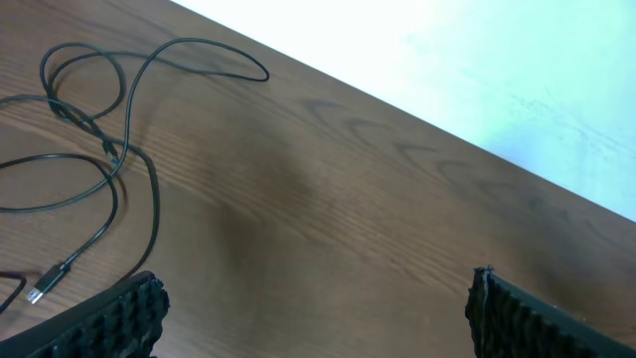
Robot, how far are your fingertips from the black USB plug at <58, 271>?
approximately 39.4cm
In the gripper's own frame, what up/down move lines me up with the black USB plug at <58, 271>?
17.5cm down
